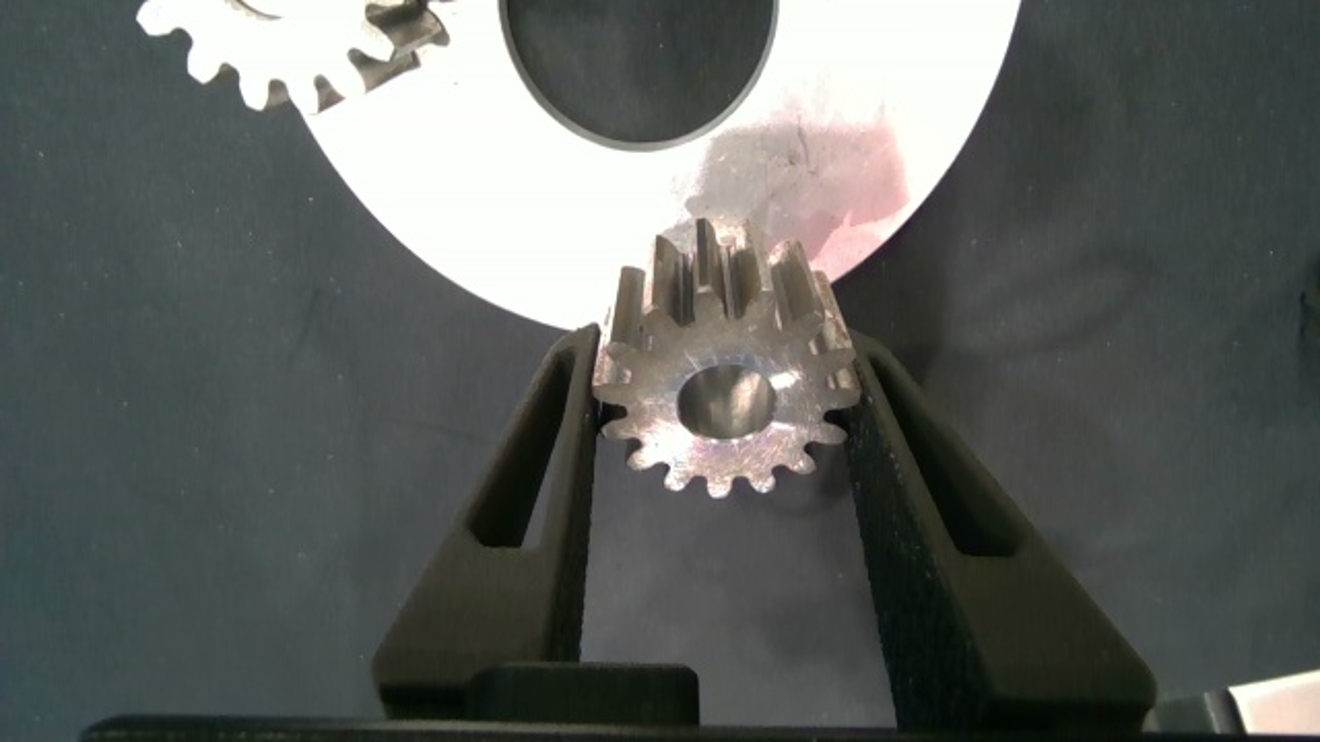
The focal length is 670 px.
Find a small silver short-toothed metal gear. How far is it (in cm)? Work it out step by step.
Position in the image: (727, 378)
Opposite edges: (607, 330), (857, 399)
Size in pixels = √((857 − 607)² + (399 − 330)²) = 259 px
Real size ≈ 4.1 cm
Depth = focal length × real size / size in pixels = 670 × 4.1 / 259 = 10.6 cm
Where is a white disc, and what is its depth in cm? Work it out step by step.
Position in the image: (524, 205)
Opposite edges: (335, 163), (949, 163)
Size in pixels = 949 − 335 = 614 px
Real size ≈ 13.0 cm
Depth = focal length × real size / size in pixels = 670 × 13.0 / 614 = 14.2 cm
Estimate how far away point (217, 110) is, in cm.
13.9
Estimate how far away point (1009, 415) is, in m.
0.18
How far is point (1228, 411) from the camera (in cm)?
18.2
